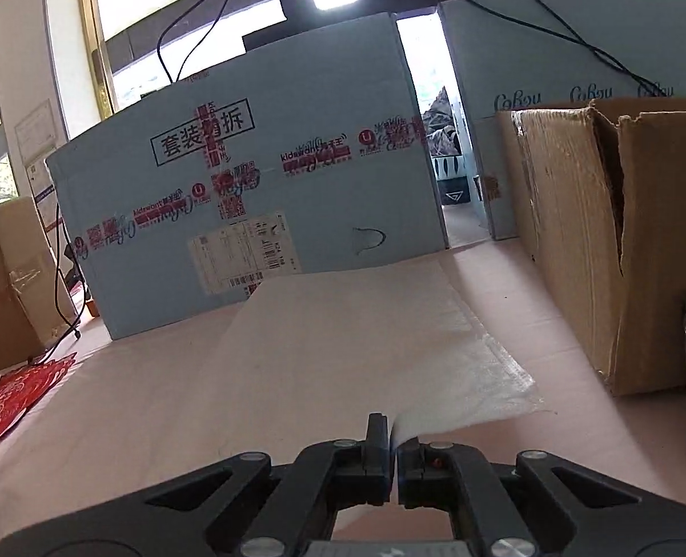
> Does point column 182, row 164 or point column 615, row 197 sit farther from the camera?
Point column 182, row 164.
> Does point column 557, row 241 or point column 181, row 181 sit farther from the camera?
Point column 181, row 181.
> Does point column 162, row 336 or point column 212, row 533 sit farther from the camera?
Point column 162, row 336.
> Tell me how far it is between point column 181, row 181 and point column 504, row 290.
373 mm.
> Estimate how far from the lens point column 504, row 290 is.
341 mm.
